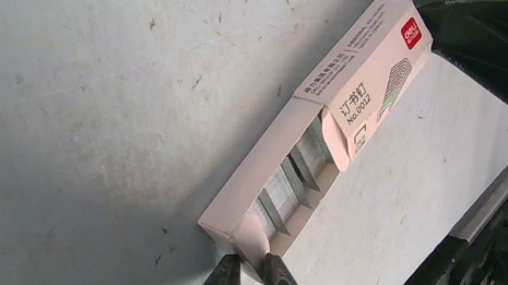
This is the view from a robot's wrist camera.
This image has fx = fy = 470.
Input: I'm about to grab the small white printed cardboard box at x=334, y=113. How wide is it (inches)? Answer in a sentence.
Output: I'd put it at 1.2in.
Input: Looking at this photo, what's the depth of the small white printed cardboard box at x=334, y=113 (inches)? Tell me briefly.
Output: Close to 5.7in.
